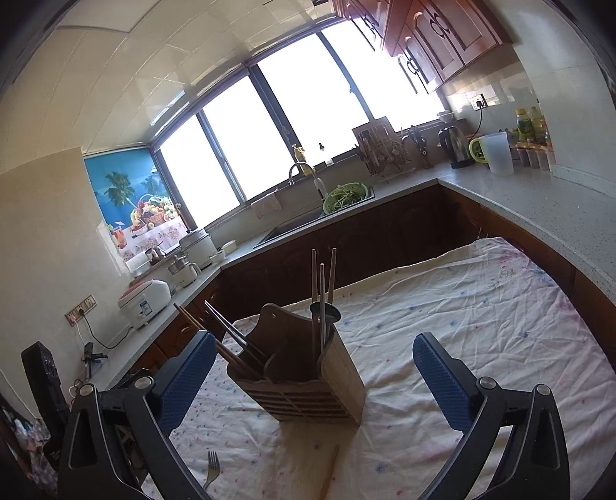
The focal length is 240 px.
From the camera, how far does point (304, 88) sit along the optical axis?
1545 millimetres

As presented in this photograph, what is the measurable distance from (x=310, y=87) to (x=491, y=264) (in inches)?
73.56

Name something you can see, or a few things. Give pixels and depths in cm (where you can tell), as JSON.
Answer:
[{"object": "green colander", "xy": [345, 196], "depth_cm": 142.4}, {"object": "slatted wooden utensil holder", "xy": [304, 385], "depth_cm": 23.9}, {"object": "dotted tablecloth", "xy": [462, 327], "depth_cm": 31.7}, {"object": "metal fork", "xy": [212, 471]}, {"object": "loose wooden chopstick", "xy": [330, 469]}, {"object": "white jug", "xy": [499, 154], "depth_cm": 61.3}]

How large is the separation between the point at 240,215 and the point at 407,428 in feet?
6.441

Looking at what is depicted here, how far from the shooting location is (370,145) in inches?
52.67

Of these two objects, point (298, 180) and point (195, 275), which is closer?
point (195, 275)

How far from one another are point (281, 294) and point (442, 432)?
135.7cm

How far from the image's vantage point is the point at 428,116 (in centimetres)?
141.9

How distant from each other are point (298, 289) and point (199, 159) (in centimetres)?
163.4

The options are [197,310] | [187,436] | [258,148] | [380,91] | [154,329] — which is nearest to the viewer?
[187,436]

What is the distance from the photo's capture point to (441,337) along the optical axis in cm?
32.6

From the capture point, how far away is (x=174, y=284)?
1460mm

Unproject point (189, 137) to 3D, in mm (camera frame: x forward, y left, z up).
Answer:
(1871, 1221, 1256)

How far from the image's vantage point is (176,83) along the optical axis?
1.242 m

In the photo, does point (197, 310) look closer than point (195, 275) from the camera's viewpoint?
Yes

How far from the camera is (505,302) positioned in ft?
0.983

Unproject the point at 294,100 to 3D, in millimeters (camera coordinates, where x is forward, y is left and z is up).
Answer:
(1602, 150, 1340)

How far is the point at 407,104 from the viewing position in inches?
56.20
